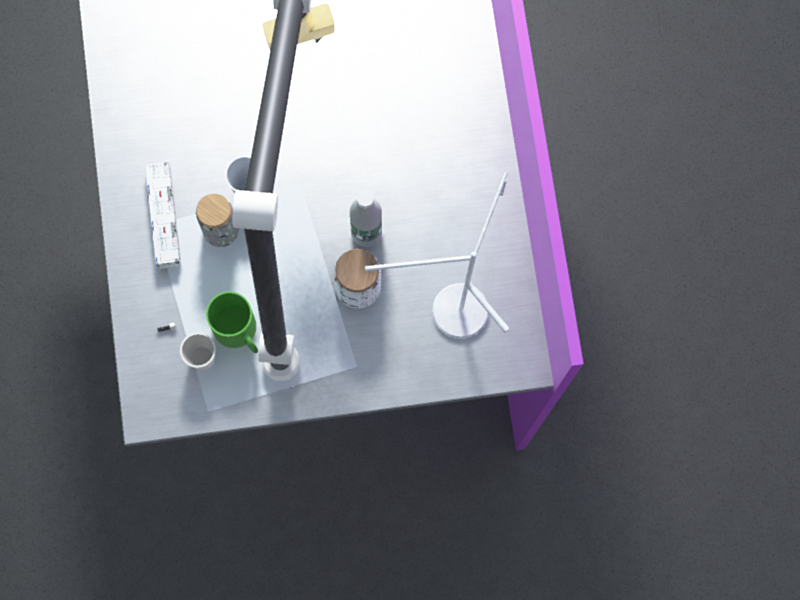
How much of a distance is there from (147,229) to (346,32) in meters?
0.555

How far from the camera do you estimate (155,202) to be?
3017 millimetres

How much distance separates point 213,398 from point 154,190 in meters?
0.413

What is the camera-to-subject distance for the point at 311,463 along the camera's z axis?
3816 millimetres

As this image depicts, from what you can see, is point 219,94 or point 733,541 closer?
point 219,94

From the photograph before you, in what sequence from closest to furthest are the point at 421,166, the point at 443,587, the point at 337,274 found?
the point at 337,274 < the point at 421,166 < the point at 443,587

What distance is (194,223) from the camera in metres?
3.048

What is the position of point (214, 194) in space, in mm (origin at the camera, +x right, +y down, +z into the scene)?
(-341, -194, 2913)

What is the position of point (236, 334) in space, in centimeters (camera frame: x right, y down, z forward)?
(-29.7, 6.3, 288.7)

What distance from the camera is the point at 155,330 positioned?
3.003 meters

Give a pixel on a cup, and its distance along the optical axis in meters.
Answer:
(198, 351), 2.989 meters

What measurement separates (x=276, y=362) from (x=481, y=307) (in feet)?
1.385

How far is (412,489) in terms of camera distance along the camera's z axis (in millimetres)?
3806

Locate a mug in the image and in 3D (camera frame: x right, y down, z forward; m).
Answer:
(232, 320), at (-0.317, 0.039, 3.003)

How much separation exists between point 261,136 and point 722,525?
1.930 m

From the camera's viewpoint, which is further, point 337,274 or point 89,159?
point 89,159

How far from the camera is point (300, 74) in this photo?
10.234ft

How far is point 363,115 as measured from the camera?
3.102 metres

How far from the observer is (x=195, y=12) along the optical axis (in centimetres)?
314.5
